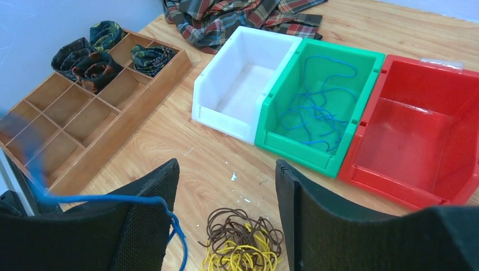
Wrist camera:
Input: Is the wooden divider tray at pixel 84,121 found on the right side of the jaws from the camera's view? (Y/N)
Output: N
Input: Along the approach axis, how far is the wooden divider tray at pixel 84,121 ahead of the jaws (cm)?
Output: Looks like 23.3 cm.
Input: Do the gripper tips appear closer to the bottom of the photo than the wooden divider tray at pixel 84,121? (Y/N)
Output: Y.
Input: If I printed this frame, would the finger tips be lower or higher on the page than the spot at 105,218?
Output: The finger tips are higher in the frame.
